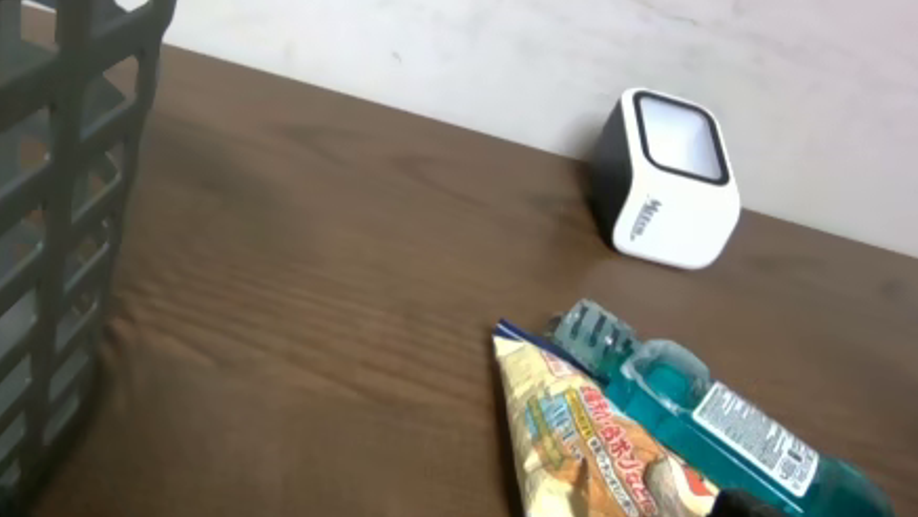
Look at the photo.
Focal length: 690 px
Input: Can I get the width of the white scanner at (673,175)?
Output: 12.3 centimetres
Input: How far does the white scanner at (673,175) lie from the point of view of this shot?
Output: 47.3 centimetres
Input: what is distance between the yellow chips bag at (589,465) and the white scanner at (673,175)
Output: 27.8 centimetres
